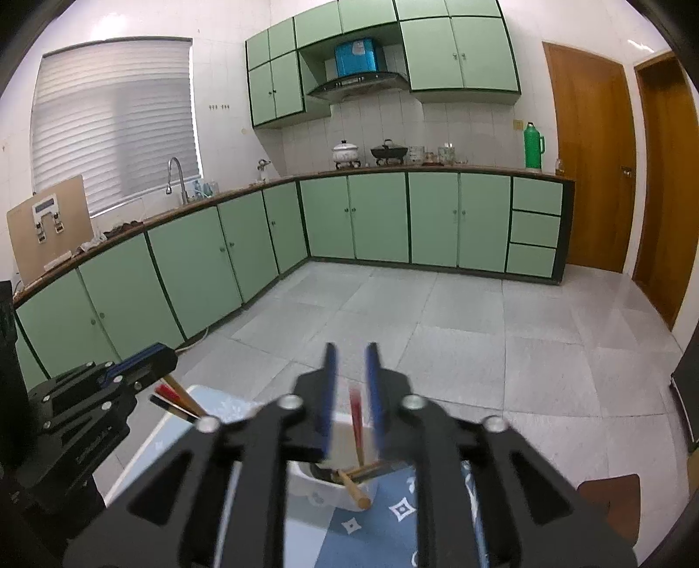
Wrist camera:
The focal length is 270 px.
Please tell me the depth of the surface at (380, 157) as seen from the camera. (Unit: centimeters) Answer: 197.6
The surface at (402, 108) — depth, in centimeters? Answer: 194.8
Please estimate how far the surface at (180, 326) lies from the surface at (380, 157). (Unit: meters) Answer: 1.890
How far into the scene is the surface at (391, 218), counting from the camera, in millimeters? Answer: 1943
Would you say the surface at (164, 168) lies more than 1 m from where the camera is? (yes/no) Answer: yes
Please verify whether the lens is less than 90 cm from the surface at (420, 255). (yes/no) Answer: no
